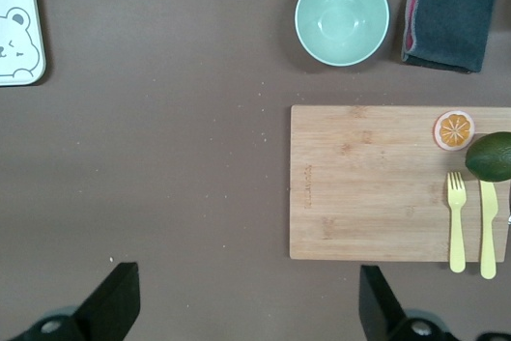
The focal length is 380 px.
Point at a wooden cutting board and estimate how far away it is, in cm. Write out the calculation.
Location: (372, 184)
Edges: (404, 261), (406, 107)
Size in the image = √((406 − 404)² + (261 − 107)²) = 154 px
Real size ≈ 23.7 cm
Depth = focal length × real size ÷ size in the image = 380 × 23.7 ÷ 154 = 58.5 cm
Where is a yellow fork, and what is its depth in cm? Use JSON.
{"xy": [457, 222], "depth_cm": 55.3}
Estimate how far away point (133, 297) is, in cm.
14.6
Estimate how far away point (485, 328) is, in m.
0.598
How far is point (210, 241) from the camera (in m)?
0.594
